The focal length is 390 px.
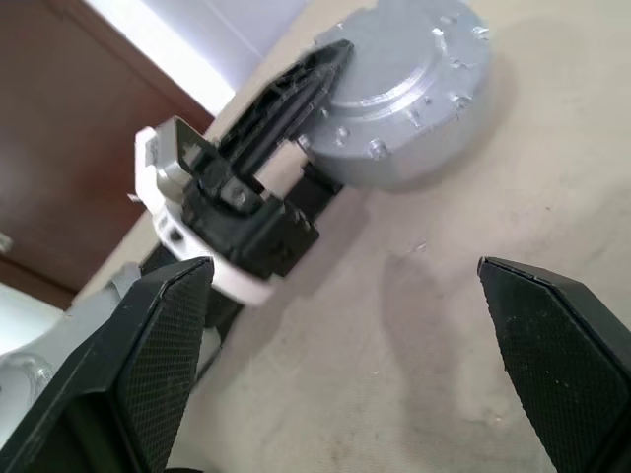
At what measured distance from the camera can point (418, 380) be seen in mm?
147

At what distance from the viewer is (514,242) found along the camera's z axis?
0.15 metres

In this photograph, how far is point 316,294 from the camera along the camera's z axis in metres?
0.20

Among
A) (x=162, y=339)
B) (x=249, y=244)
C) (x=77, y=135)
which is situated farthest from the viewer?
(x=77, y=135)

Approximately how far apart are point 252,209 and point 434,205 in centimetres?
8.6

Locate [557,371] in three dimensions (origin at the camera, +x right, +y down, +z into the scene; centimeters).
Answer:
(4.5, 2.4, 7.0)

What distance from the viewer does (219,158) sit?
5.85 inches

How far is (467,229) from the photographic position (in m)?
0.16

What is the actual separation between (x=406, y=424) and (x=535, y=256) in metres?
0.08

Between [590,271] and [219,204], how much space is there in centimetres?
12.8

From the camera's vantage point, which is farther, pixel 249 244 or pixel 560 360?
pixel 249 244

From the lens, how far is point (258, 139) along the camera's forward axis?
0.14 metres

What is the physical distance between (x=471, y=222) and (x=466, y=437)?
0.08 meters

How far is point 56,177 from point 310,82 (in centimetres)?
88.6

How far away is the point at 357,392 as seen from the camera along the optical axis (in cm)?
16.1

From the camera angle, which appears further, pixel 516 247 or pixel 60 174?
pixel 60 174

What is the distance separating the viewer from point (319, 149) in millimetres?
153

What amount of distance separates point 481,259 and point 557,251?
54 millimetres

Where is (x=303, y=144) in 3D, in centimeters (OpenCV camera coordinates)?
(-0.3, -3.8, 16.0)

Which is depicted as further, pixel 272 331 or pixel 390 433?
pixel 272 331

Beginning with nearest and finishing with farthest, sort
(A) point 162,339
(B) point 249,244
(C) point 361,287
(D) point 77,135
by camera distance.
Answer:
(A) point 162,339, (B) point 249,244, (C) point 361,287, (D) point 77,135

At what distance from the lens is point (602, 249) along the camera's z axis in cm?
12.7

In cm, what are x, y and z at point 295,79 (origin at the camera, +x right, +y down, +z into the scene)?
(-0.6, -6.1, 14.9)
